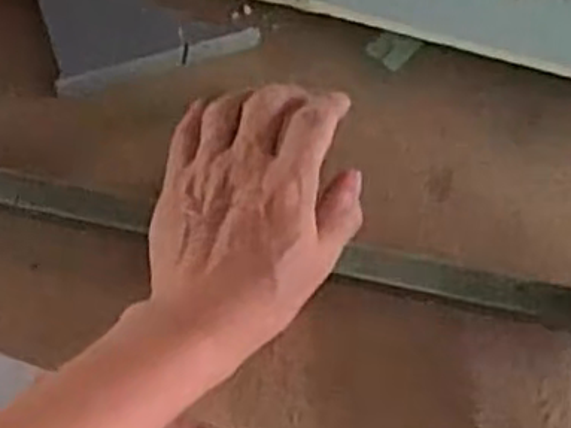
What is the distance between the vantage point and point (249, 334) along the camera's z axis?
1.287ft

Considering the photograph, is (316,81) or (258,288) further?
(316,81)

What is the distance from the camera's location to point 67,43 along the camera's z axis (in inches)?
18.44

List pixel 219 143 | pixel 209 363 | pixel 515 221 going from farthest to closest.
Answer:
pixel 515 221, pixel 219 143, pixel 209 363

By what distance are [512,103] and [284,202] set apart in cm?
15.3

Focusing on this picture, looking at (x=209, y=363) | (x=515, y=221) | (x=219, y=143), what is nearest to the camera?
(x=209, y=363)

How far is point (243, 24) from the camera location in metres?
0.491

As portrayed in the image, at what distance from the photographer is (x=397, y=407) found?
429 mm

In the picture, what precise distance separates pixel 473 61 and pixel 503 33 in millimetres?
20

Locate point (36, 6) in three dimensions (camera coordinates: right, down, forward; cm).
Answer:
(-13.1, -10.9, 47.8)

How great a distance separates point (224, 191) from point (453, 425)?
0.487 ft

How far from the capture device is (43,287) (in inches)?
17.55

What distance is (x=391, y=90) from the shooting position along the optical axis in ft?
1.585

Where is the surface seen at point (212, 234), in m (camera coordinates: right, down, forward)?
(-0.032, 0.009, 0.405)

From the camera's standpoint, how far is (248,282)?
1.293 ft

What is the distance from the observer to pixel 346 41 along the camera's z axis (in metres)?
0.489

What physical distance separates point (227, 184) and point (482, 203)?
0.140 metres

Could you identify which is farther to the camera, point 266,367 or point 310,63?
point 310,63

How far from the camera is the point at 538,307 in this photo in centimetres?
45.3

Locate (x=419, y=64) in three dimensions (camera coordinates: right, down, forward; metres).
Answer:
(0.068, -0.076, 0.488)

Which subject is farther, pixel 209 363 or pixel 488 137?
pixel 488 137

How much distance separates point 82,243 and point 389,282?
15.1 cm

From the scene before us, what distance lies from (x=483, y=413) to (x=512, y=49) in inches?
7.29
